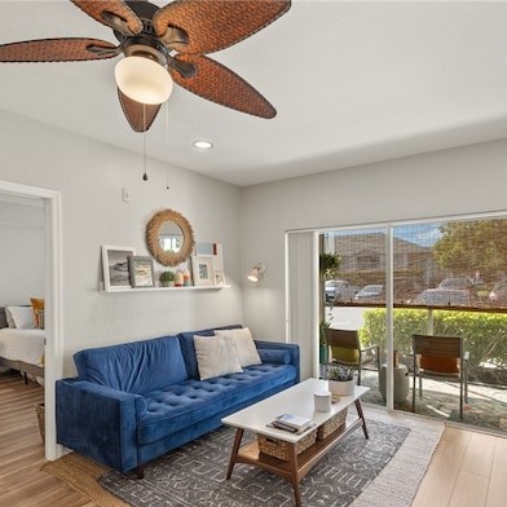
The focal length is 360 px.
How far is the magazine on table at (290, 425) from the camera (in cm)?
229.3
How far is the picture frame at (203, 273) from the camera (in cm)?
413.3
